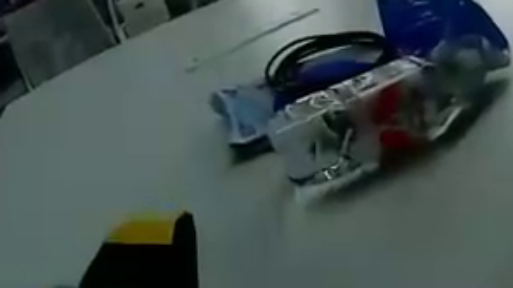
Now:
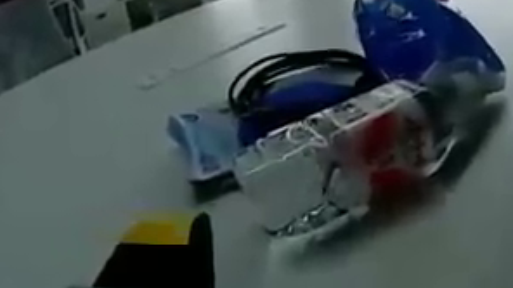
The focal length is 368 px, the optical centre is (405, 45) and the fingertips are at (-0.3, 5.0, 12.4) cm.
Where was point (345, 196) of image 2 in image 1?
[359, 152]
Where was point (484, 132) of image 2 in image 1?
[486, 103]
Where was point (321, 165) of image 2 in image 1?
[338, 126]
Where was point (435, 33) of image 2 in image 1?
[446, 15]
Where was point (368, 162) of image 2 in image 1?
[377, 124]
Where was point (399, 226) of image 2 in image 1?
[409, 179]
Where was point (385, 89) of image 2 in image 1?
[396, 64]
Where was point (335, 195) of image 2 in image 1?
[350, 150]
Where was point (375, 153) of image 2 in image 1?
[383, 117]
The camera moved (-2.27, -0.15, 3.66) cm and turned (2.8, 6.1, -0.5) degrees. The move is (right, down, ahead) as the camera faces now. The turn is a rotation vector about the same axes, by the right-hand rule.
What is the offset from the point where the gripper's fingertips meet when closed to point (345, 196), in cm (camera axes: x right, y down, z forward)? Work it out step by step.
In image 1: (359, 152)
Lens distortion: too large to triangulate
Depth by eye ≈ 18.8 cm
Right of the camera ≈ -3.3 cm
Down from the camera ≈ 8.2 cm
Offset = (right, down, depth) - fingertips = (-3.3, 8.2, 18.8) - (-0.3, 5.0, 12.4) = (-3.0, 3.2, 6.4) cm
Between the fingers? no
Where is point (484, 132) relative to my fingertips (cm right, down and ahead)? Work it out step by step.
In image 1: (486, 103)
Lens distortion: small
Without the rotation = (486, 103) rotated by (-2.8, -6.1, 0.5) degrees = (446, 121)
Shift in x = 446 - 484 = -38 px
Pixels from centre = 446 - 405 = 41 px
Depth = (focal length × move right - pixels from centre × move ahead) / shift = (368 × (-2.27) - 41 × 3.66) / (-38) = (-835.36 - 150.06) / (-38) = -985.42 / (-38) = 25.9 cm
Right of the camera ≈ 5.8 cm
Down from the camera ≈ 6.3 cm
Offset = (right, down, depth) - fingertips = (5.8, 6.3, 25.9) - (-0.3, 5.0, 12.4) = (6.1, 1.3, 13.5) cm
Between the fingers? no
